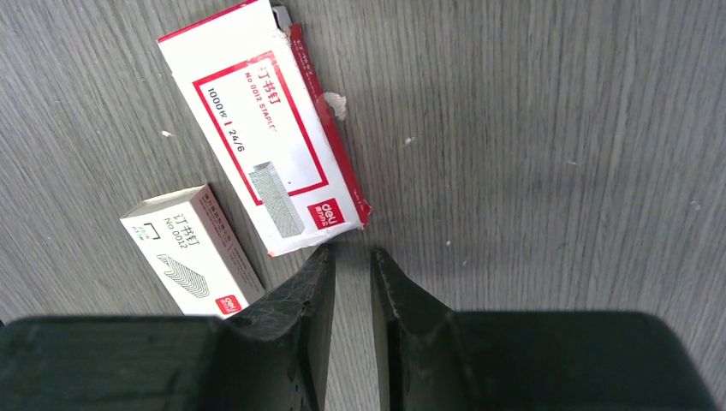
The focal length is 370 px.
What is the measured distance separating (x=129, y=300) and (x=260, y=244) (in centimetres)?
7.8

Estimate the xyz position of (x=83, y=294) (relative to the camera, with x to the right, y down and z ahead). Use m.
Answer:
(-0.132, 0.041, 0.176)

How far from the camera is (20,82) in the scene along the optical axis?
127mm

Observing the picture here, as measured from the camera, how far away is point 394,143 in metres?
0.13

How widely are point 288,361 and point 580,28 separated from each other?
4.63 inches

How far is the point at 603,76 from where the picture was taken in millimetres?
112

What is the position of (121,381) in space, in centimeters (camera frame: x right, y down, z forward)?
(-1.9, 1.4, 3.0)

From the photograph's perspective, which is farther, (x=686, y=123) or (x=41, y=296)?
(x=41, y=296)

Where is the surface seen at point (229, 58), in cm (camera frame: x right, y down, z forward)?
(-3.6, -4.2, 10.3)

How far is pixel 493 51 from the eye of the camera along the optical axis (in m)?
0.11

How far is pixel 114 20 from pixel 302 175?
3.02 inches

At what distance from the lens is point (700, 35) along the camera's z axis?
0.10 metres

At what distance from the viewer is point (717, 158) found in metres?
0.12

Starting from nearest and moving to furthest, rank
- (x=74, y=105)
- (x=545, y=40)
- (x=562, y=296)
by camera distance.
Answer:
(x=545, y=40) → (x=74, y=105) → (x=562, y=296)

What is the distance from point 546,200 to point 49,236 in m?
0.20

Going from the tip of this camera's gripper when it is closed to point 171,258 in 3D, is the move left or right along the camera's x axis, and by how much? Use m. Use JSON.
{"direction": "left", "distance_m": 0.067}

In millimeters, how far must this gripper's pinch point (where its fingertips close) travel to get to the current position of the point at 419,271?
29

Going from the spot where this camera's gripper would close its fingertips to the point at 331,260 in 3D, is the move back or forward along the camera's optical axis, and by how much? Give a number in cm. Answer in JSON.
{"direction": "back", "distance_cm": 1.8}

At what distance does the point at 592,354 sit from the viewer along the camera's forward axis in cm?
3.1

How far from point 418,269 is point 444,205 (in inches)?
1.22

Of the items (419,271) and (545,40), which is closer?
(545,40)

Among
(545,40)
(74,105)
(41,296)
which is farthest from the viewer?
(41,296)

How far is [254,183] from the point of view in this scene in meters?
0.12

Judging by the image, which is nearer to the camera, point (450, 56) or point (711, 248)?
point (450, 56)

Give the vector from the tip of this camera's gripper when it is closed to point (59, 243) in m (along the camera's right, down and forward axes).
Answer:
(-0.129, -0.003, 0.012)

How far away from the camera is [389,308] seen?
8.4 centimetres

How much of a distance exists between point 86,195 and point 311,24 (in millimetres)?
114
